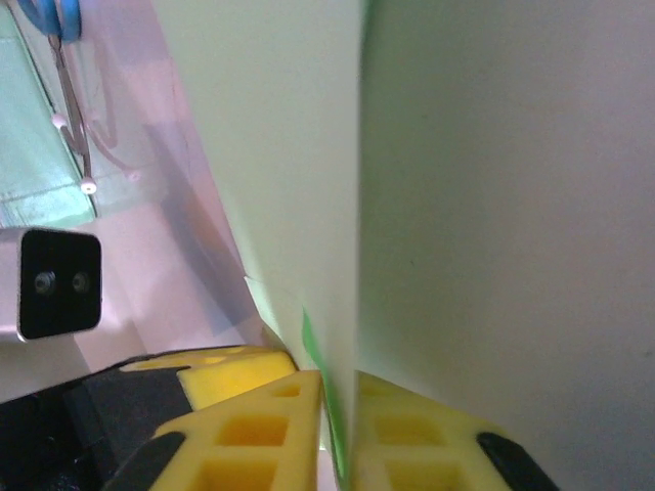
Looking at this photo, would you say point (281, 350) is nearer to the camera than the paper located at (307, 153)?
no
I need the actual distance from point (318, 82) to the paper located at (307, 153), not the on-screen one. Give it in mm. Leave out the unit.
17
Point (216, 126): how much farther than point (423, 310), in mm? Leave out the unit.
46
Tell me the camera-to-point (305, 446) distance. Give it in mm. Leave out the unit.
61
